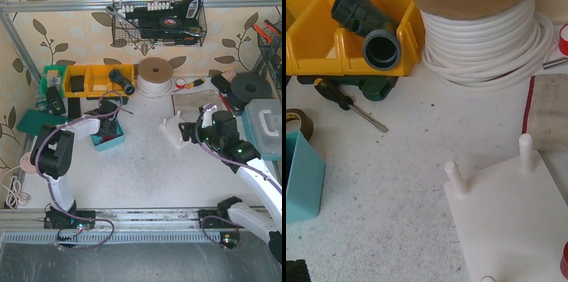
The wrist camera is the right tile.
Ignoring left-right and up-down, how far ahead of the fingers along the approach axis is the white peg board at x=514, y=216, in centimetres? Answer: about 19.7 centimetres
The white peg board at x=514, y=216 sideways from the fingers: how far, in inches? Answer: 3.1 inches right
